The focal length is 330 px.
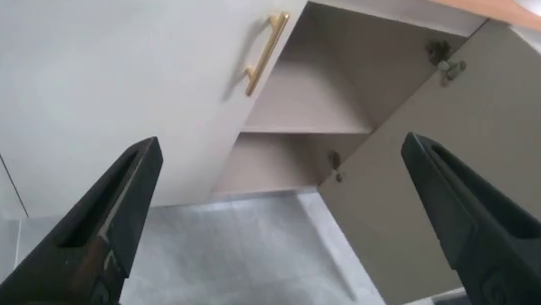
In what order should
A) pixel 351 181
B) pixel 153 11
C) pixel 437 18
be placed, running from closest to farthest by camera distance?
pixel 153 11
pixel 437 18
pixel 351 181

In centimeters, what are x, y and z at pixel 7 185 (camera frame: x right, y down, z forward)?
(-45.3, 5.6, 53.9)

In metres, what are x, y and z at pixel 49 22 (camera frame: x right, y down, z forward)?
(-0.234, -0.137, 0.337)

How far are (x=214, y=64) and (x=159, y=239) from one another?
582 millimetres

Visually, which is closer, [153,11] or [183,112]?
[153,11]

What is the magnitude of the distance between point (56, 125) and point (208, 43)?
10.07 inches

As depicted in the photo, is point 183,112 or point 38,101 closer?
point 38,101

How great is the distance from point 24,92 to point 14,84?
1.6cm

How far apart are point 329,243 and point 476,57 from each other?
704 millimetres

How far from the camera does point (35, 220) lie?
76.3 cm

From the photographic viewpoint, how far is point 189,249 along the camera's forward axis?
0.89 meters

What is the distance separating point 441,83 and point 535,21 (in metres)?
0.16

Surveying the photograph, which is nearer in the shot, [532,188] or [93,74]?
[93,74]

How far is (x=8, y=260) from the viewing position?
63.5 centimetres

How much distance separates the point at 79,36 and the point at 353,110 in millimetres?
623

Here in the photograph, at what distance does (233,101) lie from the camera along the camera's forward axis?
0.55 m

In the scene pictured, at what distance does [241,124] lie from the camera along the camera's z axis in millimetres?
619

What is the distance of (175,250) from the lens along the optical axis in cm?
87.1

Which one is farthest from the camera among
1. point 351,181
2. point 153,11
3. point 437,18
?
point 351,181

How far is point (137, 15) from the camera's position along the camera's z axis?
0.36 m

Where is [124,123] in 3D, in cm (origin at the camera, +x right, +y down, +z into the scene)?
(-23.1, -4.5, 50.9)

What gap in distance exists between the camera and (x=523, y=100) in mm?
540

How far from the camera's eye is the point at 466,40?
0.61 m
